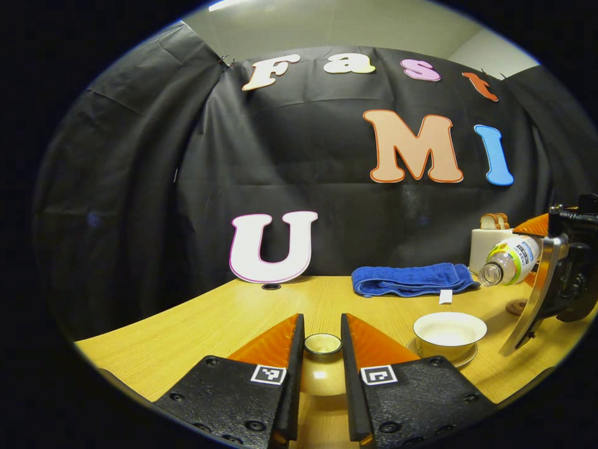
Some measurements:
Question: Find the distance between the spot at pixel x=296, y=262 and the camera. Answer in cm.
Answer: about 67.1 cm

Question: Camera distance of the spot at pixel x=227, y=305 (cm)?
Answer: about 41.9 cm

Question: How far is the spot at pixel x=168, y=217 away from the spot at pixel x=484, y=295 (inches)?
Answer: about 44.4 in

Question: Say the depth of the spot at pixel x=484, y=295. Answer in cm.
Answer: about 31.6 cm

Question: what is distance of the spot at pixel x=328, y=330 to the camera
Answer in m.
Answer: about 0.303 m

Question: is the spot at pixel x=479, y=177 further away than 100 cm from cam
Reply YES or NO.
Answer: NO

